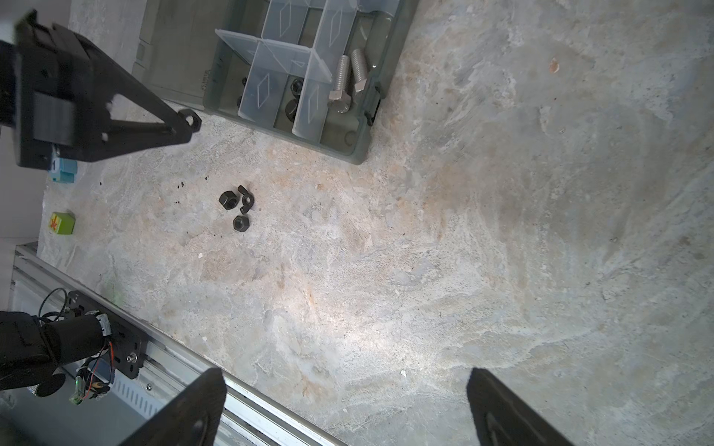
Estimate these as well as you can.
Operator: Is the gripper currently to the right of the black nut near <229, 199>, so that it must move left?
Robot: yes
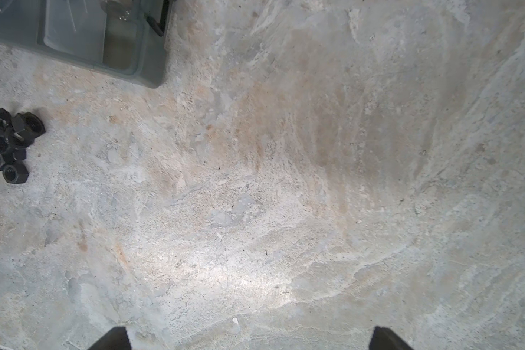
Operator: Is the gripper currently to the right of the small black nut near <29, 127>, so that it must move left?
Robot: yes
